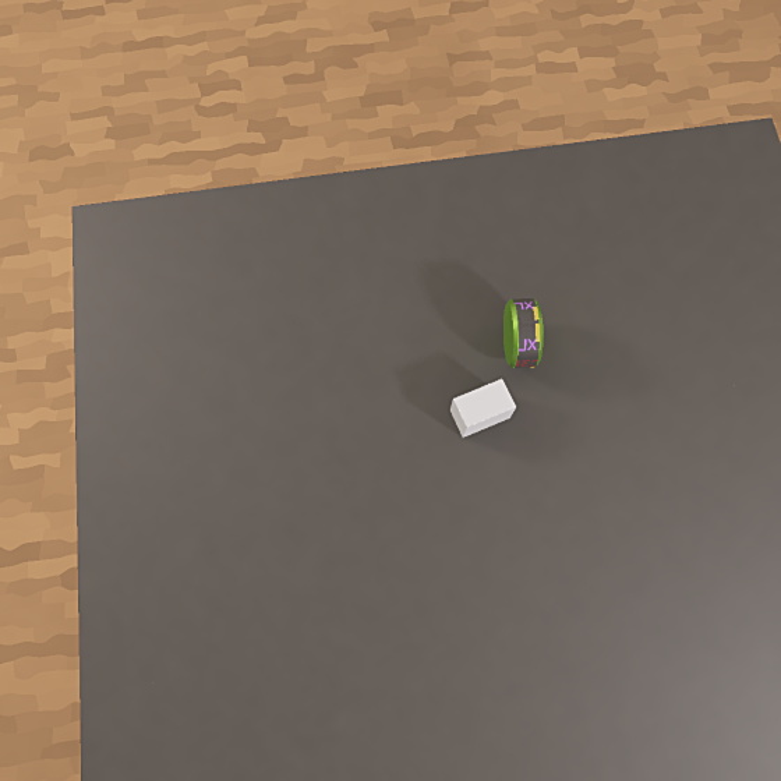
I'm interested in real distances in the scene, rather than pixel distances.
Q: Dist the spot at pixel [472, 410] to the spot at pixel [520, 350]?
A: ~9.2 centimeters
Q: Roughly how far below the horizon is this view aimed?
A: ~73 deg
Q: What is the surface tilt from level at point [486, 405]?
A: ~0 deg
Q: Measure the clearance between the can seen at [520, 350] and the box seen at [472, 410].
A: ~2.5 centimeters
